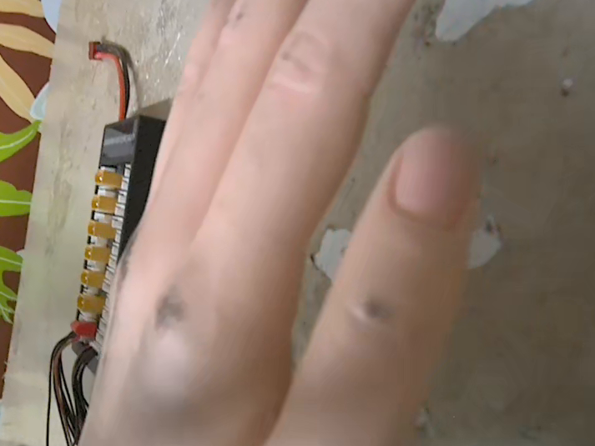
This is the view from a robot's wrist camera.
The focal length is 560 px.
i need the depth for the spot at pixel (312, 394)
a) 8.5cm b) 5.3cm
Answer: a)
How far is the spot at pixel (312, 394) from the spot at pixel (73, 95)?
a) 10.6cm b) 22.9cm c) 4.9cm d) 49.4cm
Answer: d)
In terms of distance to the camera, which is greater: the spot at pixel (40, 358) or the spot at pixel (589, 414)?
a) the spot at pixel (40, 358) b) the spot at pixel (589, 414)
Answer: a)
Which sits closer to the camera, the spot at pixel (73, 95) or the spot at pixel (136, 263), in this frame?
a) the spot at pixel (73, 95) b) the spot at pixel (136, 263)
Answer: b)
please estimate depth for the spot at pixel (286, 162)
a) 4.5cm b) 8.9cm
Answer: b)
